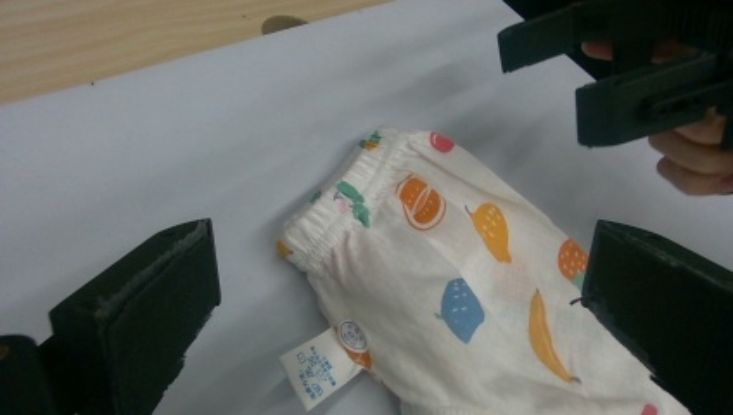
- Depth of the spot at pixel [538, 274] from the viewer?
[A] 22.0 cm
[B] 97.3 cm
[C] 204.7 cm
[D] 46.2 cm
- [A] 22.0 cm
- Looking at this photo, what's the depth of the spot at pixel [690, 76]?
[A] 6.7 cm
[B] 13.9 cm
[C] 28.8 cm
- [B] 13.9 cm
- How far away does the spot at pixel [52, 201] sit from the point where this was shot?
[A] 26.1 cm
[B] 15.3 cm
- [B] 15.3 cm
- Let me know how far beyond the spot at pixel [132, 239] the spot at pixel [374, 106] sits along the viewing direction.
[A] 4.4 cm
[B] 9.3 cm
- [B] 9.3 cm
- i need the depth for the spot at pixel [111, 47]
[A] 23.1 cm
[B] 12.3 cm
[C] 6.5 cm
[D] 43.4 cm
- [A] 23.1 cm
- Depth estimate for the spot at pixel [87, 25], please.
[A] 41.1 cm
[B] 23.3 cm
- [B] 23.3 cm
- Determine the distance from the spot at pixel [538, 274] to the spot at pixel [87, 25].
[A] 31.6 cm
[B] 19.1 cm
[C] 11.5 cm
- [A] 31.6 cm
